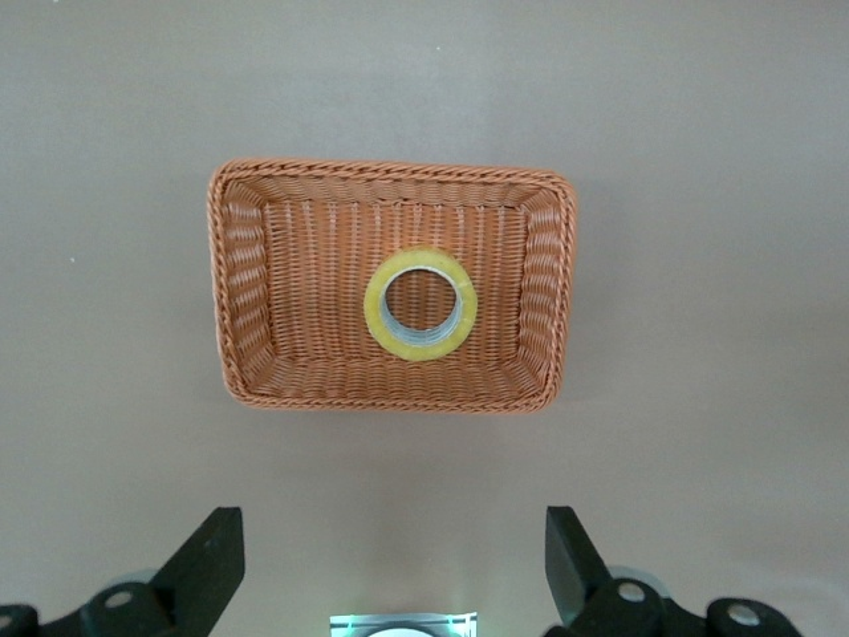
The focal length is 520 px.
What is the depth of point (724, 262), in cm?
56.2
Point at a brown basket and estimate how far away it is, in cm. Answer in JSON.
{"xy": [301, 228], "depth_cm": 53.4}
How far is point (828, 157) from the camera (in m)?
0.536
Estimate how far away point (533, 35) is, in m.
0.496
